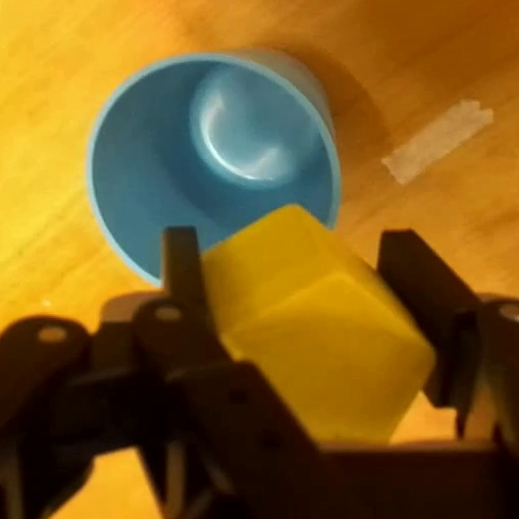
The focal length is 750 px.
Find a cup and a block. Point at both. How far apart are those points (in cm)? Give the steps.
Cup: at (165, 155), depth ≈ 27.4 cm
Block: at (323, 329), depth ≈ 13.8 cm
Offset across the image ≈ 5.3 cm
Depth offset = 27.4 - 13.8 = 13.6 cm
Total distance = √(offset across the image² + depth offset²) = √(5.3² + 13.6²) = 14.6 cm
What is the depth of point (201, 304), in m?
0.131
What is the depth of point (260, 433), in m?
0.089
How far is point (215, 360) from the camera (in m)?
0.106
